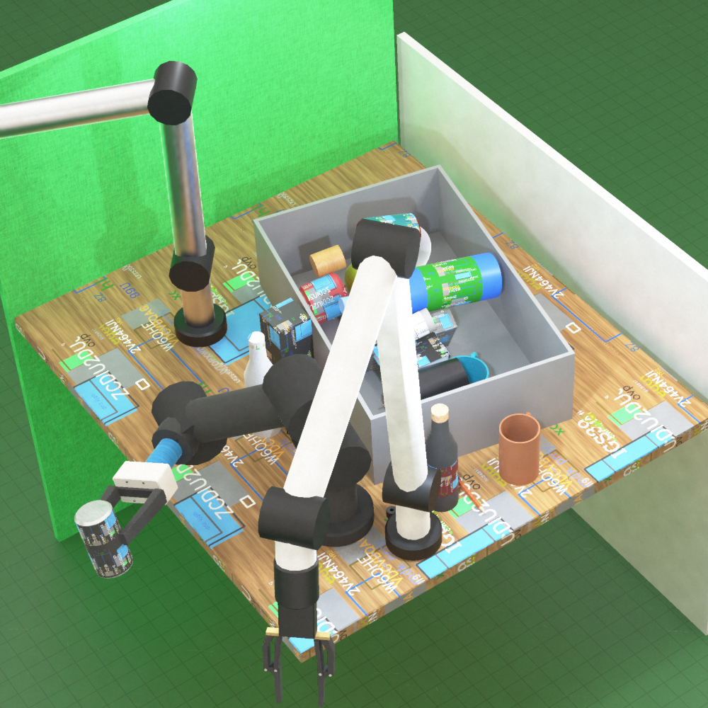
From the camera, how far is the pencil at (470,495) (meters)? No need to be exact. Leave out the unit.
3.6
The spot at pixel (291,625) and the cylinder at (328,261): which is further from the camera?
cylinder at (328,261)
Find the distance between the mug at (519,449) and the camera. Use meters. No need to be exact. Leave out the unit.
3.6
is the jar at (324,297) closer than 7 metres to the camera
yes
